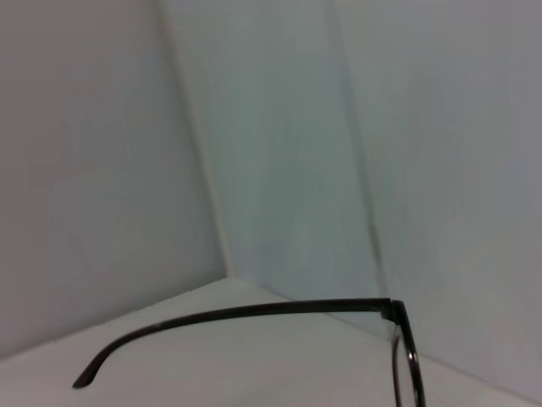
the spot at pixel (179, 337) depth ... 78.3cm
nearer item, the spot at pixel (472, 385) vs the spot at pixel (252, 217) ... The spot at pixel (472, 385)
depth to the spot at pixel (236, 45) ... 72.1cm
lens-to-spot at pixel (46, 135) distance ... 77.0cm
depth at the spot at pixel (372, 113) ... 54.2cm
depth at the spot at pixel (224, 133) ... 85.1cm
